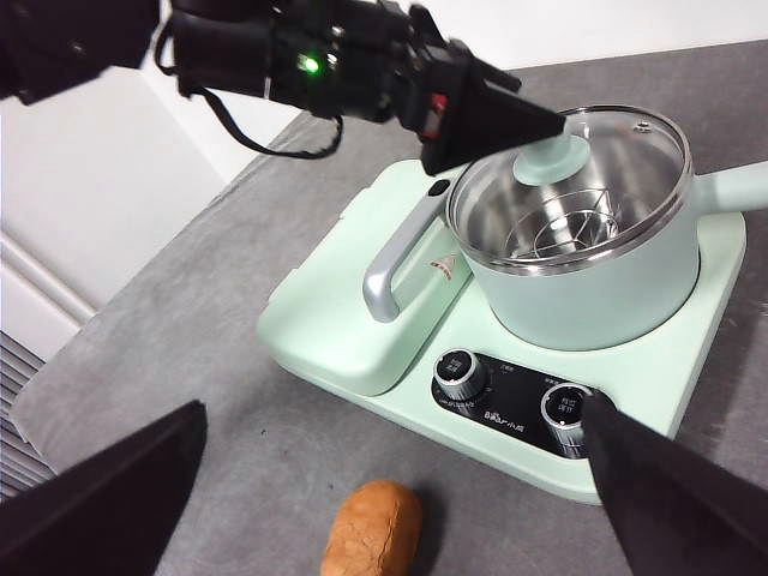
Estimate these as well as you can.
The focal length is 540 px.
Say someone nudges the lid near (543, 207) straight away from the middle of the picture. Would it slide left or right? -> Right.
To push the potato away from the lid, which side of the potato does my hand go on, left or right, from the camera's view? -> Right.
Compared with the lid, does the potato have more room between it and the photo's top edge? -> Yes.
